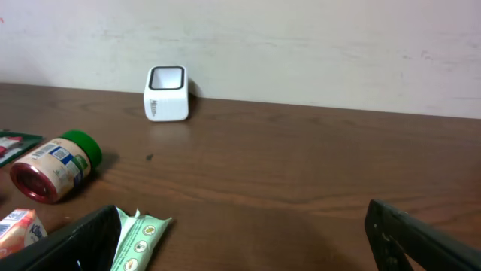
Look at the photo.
Were both items moved onto the same ray from the camera without changing their distances, which would be the occluded one, the green packet at (143, 228) or the white barcode scanner? Answer in JSON. -> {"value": "the white barcode scanner"}
Of right or left, which half of the picture contains the green packet at (143, 228)? Answer in JSON. -> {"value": "left"}
